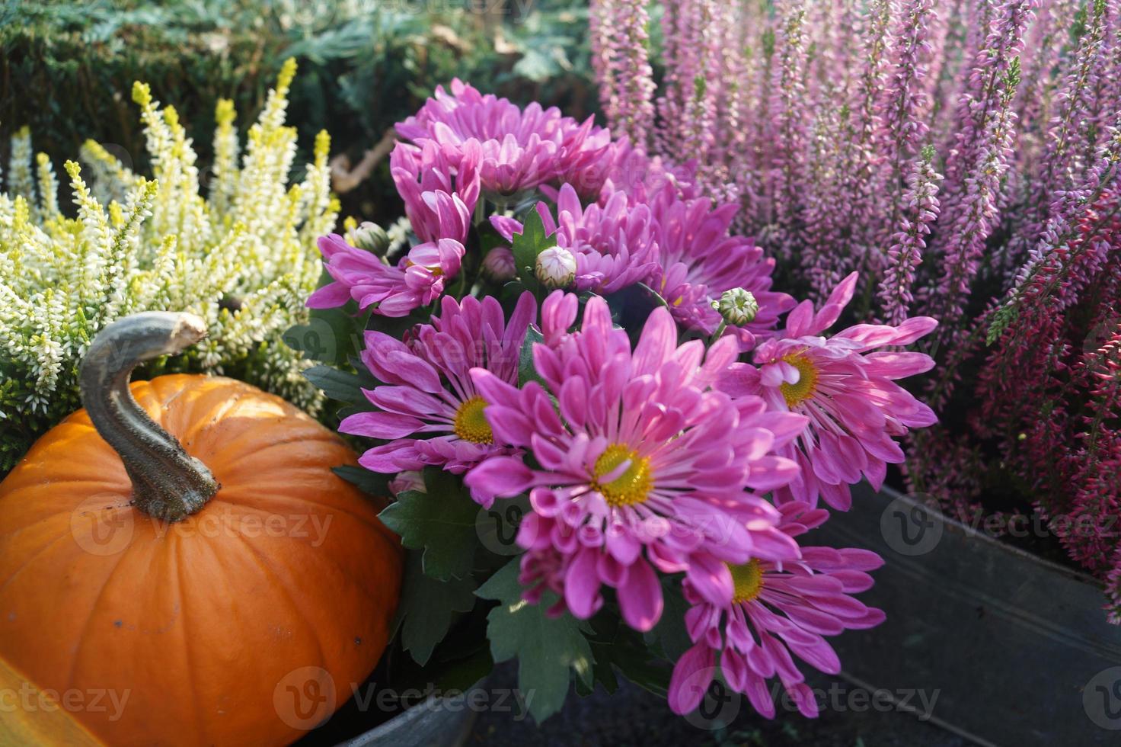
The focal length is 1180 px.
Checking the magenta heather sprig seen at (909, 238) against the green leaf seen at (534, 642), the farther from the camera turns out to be the magenta heather sprig.
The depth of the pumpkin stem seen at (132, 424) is 39.4 centimetres.
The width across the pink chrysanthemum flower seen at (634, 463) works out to 8.7 centimetres.
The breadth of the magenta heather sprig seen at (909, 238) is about 1.3 centimetres.
